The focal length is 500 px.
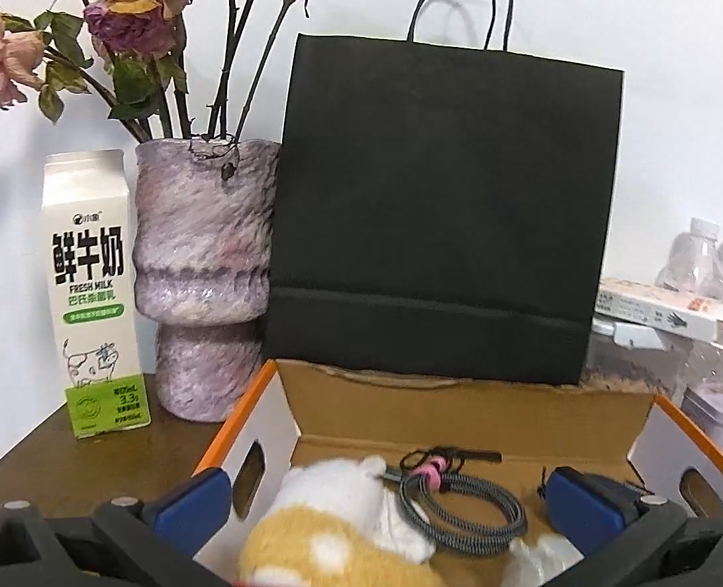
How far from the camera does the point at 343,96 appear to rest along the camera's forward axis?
35.0cm

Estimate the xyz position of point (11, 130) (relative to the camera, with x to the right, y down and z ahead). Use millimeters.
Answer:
(-437, -217, 480)

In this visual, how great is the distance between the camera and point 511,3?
15.74 inches

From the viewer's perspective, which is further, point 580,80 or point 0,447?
point 0,447

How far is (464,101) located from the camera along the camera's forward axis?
0.341 m

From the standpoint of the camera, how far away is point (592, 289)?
35.2cm

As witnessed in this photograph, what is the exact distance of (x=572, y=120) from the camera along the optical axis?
0.326 metres

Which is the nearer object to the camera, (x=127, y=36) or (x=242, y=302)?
(x=127, y=36)

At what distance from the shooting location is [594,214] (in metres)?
0.338

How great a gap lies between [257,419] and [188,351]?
11.8 centimetres

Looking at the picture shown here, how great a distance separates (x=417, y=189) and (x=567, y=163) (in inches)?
4.47

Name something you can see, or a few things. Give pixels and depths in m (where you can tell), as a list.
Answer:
- open cardboard box (458, 418): 0.380 m
- black paper bag (446, 206): 0.358 m
- coiled grey cable (458, 510)
- milk carton (91, 291): 0.348 m

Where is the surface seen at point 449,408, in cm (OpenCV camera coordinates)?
(7.0, 9.0, 37.8)

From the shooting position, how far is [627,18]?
1.319 ft

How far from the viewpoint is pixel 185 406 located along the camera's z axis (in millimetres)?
407

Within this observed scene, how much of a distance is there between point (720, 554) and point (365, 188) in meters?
0.331

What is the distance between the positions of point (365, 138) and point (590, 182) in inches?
6.66
